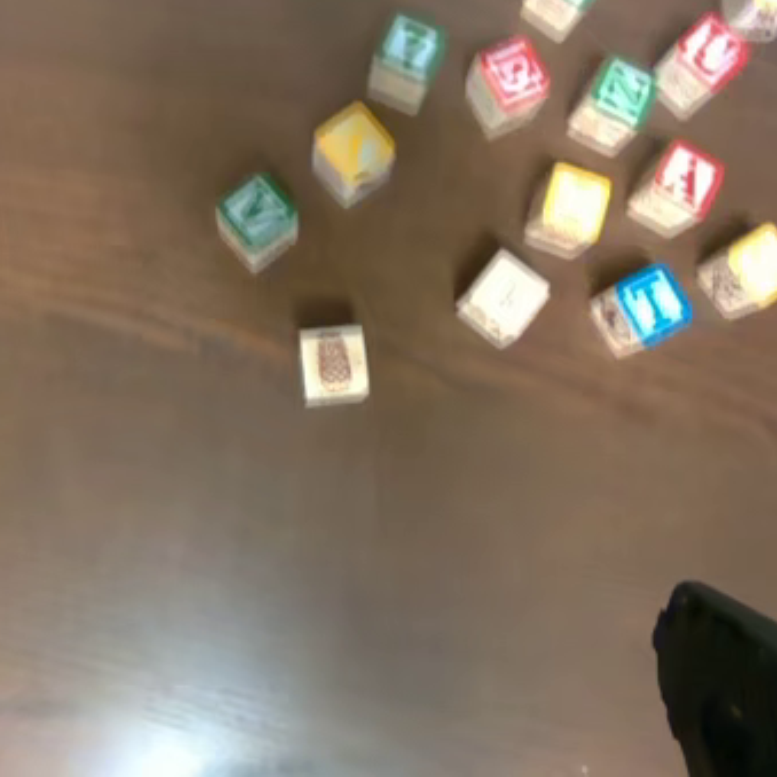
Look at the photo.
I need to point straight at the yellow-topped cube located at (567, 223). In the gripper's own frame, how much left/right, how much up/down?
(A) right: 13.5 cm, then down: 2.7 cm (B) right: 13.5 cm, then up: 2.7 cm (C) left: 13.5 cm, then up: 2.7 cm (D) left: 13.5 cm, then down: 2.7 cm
(A) right: 13.5 cm, then down: 2.7 cm
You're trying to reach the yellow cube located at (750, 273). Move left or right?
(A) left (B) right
(B) right
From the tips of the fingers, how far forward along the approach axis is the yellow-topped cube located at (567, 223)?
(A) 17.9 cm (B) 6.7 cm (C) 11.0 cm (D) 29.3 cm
(D) 29.3 cm
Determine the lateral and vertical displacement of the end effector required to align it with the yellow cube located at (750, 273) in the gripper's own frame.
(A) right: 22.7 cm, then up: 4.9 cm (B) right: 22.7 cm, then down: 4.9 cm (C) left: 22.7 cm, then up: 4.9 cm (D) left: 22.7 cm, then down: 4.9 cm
(B) right: 22.7 cm, then down: 4.9 cm
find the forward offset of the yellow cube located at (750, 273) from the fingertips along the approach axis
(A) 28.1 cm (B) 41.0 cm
(A) 28.1 cm
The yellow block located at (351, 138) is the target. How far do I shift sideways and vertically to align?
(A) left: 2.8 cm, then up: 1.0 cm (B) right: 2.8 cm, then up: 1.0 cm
(B) right: 2.8 cm, then up: 1.0 cm
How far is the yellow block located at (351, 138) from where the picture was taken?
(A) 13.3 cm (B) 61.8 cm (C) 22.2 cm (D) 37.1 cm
(D) 37.1 cm
